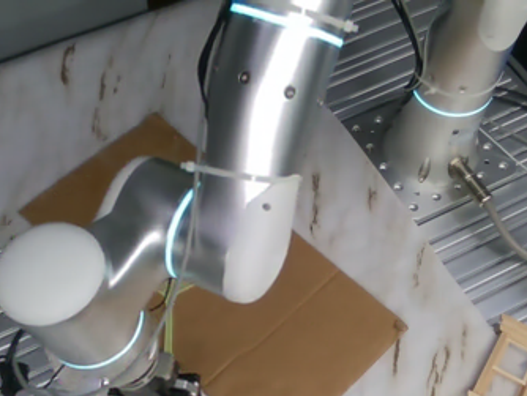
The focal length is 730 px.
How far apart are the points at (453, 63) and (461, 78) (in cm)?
2.6
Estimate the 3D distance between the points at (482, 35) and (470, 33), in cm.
1.5
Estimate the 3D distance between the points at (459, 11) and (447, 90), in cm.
12.9
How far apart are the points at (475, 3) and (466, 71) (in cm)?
11.7
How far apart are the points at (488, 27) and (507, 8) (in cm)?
3.6
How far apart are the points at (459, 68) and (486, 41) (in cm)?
5.8
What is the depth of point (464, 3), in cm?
91.4
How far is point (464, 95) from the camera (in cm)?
104.0
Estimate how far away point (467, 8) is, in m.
0.92
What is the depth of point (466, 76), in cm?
100.8
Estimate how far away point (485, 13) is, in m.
0.90
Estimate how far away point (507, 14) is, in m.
0.90
